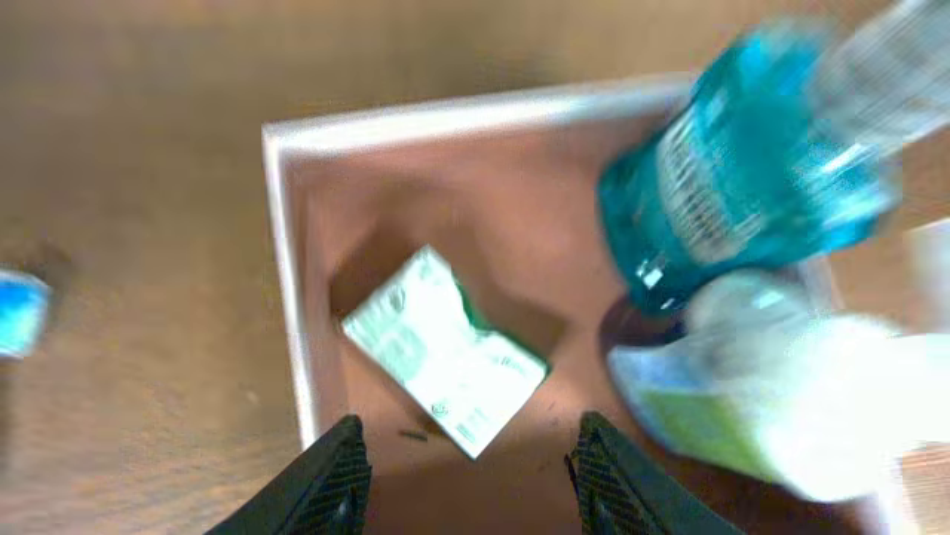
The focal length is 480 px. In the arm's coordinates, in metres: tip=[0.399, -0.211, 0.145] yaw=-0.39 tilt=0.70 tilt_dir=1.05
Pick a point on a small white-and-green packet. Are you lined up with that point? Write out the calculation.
Small white-and-green packet: pixel (443, 349)
Spot straight below the gripper: (442, 409)
Gap right in the image: about -0.001 m
Gap up in the image: about 0.027 m
Image right, in the arm's axes = (cos(yaw), sin(yaw)) = (cos(-0.39), sin(-0.39)) = (0.925, -0.380)
Image up, in the arm's axes = (-sin(yaw), cos(yaw)) = (0.380, 0.925)
Move = gap right * image right + gap up * image up = -0.001 * (0.925, -0.380) + 0.027 * (0.380, 0.925) = (0.009, 0.025) m
New position = tip + move = (0.399, -0.211) + (0.009, 0.025) = (0.408, -0.186) m
Length of the move = sqrt(0.009^2 + 0.025^2) = 0.027 m
Lined up (within 0.02 m)? 0.027 >= 0.02, so no
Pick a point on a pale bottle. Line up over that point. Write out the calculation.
Pale bottle: pixel (757, 388)
Spot straight below the gripper: (442, 409)
Gap right in the image: about 0.095 m
Gap up in the image: about 0.011 m
Image right, in the arm's axes = (cos(yaw), sin(yaw)) = (cos(-0.39), sin(-0.39)) = (0.925, -0.380)
Image up, in the arm's axes = (-sin(yaw), cos(yaw)) = (0.380, 0.925)
Move = gap right * image right + gap up * image up = 0.095 * (0.925, -0.380) + 0.011 * (0.380, 0.925) = (0.092, -0.026) m
New position = tip + move = (0.399, -0.211) + (0.092, -0.026) = (0.491, -0.237) m
Length of the move = sqrt(0.092^2 + (-0.026)^2) = 0.096 m
Lined up before the move (within 0.02 m)? 0.096 >= 0.02, so no
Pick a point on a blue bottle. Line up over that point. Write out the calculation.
Blue bottle: pixel (742, 177)
Spot straight below the gripper: (442, 409)
Gap right in the image: about 0.094 m
Gap up in the image: about 0.080 m
Image right, in the arm's axes = (cos(yaw), sin(yaw)) = (cos(-0.39), sin(-0.39)) = (0.925, -0.380)
Image up, in the arm's axes = (-sin(yaw), cos(yaw)) = (0.380, 0.925)
Move = gap right * image right + gap up * image up = 0.094 * (0.925, -0.380) + 0.080 * (0.380, 0.925) = (0.117, 0.038) m
New position = tip + move = (0.399, -0.211) + (0.117, 0.038) = (0.516, -0.173) m
Length of the move = sqrt(0.117^2 + 0.038^2) = 0.123 m
Lined up before the move (within 0.02 m)? 0.123 >= 0.02, so no
